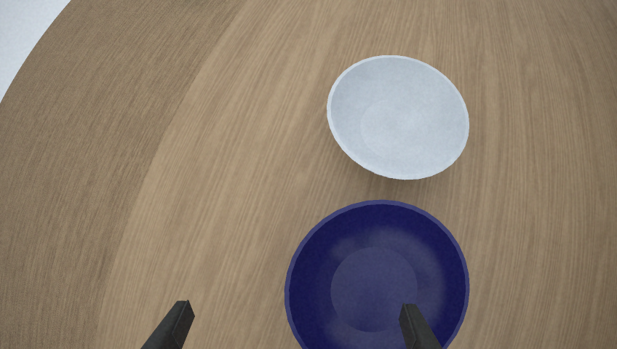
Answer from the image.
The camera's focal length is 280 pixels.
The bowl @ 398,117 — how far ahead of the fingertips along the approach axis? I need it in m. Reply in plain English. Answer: Only counting the approach direction, the bowl @ 398,117 is forward of the fingertip plane by 0.150 m.
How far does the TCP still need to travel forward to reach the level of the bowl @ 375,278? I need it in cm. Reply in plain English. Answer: To be level with the bowl @ 375,278, the gripper must still advance 6.6 cm.
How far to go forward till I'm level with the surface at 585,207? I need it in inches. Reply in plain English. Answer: Along where the gripper points, the separation between its tips and the surface at 585,207 is 3.1 in.
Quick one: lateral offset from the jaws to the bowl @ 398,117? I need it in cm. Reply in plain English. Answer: The off-center distance of the bowl @ 398,117 from the gripper centerline is 8.2 cm right.
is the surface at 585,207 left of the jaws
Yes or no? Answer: No.
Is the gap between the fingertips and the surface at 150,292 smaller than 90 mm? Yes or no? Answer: No.
